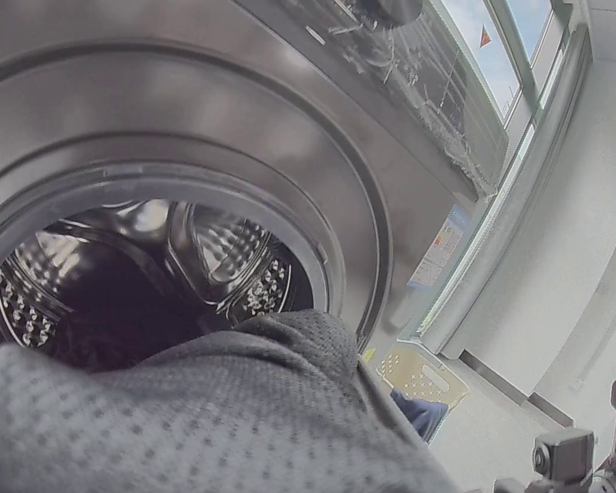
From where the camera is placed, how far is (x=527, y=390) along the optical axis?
1770mm

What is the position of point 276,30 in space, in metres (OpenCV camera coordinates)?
(-0.019, -0.123, 0.147)

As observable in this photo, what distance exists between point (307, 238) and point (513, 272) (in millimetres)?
2207

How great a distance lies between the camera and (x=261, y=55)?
0.504 feet

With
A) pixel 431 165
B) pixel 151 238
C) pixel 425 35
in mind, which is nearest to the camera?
pixel 425 35

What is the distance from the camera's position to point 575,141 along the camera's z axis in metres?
1.691

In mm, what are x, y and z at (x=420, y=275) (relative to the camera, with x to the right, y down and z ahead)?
(134, 37, 358)

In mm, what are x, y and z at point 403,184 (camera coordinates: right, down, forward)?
(87, -55, 265)

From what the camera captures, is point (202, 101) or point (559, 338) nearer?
point (202, 101)

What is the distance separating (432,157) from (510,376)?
2.301 metres

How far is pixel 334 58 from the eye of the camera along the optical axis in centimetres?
17.2

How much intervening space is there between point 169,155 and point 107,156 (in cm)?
3.7

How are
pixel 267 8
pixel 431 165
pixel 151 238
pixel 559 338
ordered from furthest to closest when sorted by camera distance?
1. pixel 559 338
2. pixel 151 238
3. pixel 431 165
4. pixel 267 8

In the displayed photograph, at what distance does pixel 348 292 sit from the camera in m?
0.309

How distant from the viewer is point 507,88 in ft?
5.261

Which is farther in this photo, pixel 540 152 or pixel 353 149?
pixel 540 152

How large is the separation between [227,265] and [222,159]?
0.416m

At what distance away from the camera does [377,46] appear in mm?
176

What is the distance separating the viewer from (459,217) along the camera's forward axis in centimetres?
34.5

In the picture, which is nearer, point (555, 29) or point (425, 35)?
point (425, 35)

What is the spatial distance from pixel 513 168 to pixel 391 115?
85.23 inches

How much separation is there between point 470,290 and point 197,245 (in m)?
1.885

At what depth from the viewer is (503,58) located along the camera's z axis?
1424 mm
